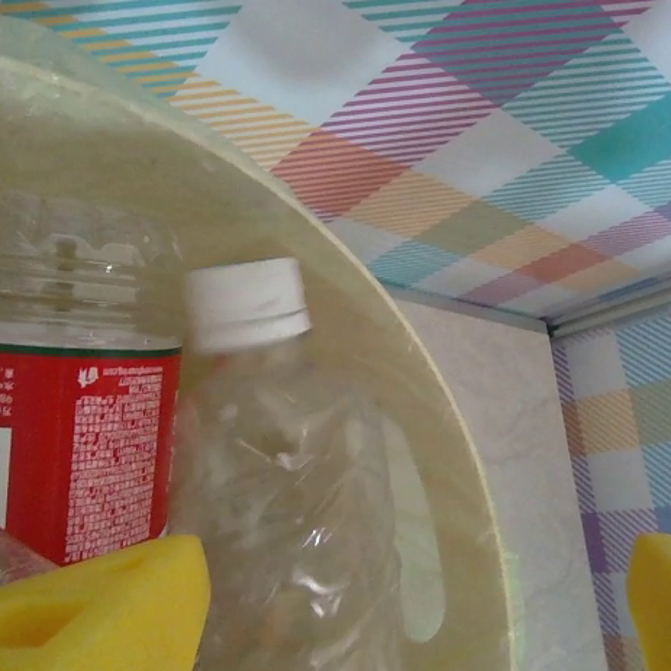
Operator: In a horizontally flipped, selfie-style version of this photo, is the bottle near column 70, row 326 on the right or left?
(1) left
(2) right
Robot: 2
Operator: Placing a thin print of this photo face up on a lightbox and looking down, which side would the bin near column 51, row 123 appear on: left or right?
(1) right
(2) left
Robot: 2
